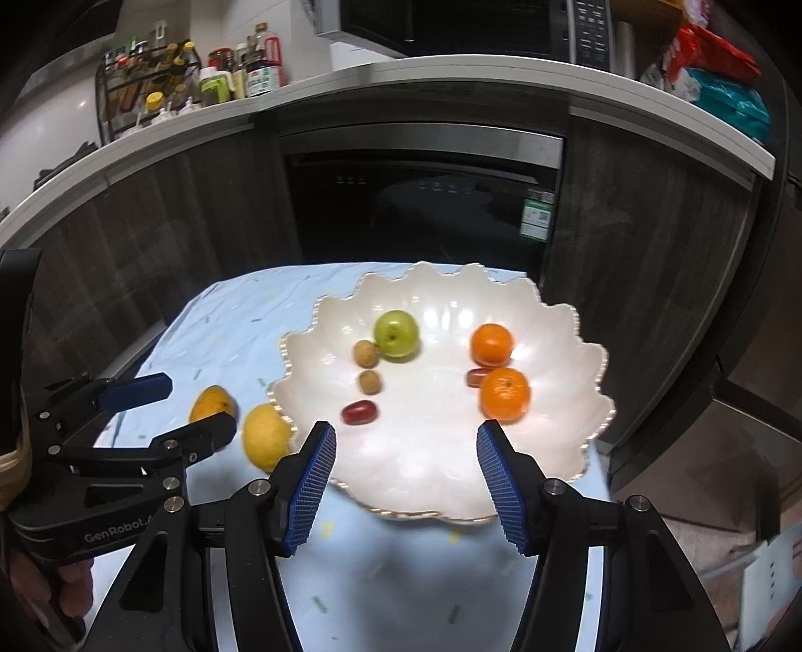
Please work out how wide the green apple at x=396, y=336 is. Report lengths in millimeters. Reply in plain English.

The green apple at x=396, y=336 has a width of 45 mm.

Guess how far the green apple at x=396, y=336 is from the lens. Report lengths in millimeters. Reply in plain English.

The range from the camera to the green apple at x=396, y=336 is 304 mm.

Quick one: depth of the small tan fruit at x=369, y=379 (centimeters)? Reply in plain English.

Measured from the camera, the small tan fruit at x=369, y=379 is 28.8 cm away.

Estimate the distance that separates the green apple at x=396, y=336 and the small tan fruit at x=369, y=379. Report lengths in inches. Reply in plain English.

The 3D distance between the green apple at x=396, y=336 and the small tan fruit at x=369, y=379 comes to 2.0 in.

